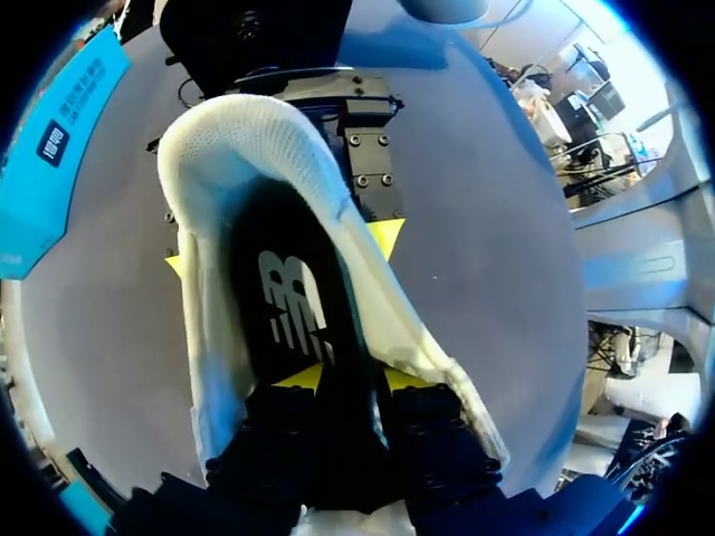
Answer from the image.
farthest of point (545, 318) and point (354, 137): point (545, 318)
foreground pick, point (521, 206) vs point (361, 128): point (361, 128)
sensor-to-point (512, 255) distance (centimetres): 18.2
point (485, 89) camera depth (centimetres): 21.1
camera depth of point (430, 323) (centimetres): 16.2
